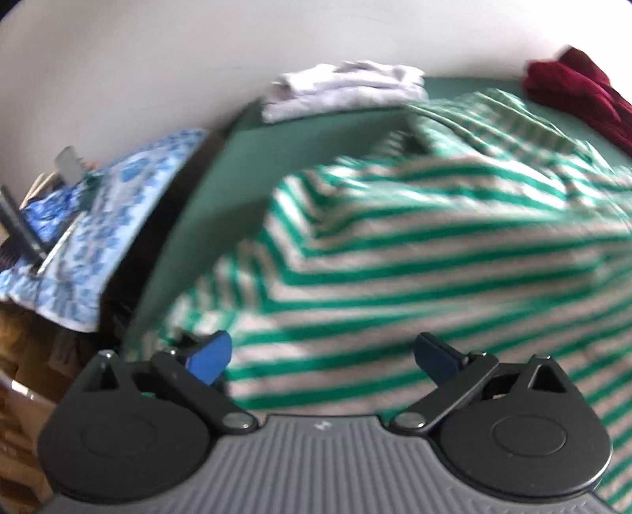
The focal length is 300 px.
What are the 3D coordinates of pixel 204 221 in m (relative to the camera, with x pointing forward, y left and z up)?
(0.274, 0.122, 0.043)

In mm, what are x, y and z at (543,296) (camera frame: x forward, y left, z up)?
(149, -139, -20)

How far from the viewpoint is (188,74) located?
1.577ft

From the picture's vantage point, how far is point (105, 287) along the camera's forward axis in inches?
11.57

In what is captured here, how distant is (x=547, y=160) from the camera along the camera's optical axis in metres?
0.218

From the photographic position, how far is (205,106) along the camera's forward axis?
1.771ft

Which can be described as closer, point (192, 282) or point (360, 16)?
point (192, 282)

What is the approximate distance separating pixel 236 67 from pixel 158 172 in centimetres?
27.1

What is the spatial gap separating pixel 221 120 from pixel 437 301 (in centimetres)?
60.4

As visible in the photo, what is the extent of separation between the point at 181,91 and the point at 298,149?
41.8 centimetres

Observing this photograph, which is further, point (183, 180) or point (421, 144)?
point (183, 180)

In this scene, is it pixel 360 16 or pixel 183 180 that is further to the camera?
pixel 183 180

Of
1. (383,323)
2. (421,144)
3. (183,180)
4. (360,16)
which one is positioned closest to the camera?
(383,323)

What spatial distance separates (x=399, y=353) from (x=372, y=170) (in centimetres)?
14.4

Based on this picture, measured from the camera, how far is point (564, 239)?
0.482 ft

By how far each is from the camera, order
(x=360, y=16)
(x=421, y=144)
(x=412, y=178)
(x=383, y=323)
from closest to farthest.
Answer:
(x=383, y=323), (x=412, y=178), (x=421, y=144), (x=360, y=16)

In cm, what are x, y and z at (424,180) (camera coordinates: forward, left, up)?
(20.6, -7.4, 6.3)

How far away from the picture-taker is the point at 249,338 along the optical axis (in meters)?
0.173

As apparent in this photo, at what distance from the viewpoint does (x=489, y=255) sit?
0.533ft

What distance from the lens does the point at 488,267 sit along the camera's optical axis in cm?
16.2

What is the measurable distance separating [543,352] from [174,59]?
0.736 meters

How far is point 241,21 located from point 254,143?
311 millimetres

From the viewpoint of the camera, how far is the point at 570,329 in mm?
132
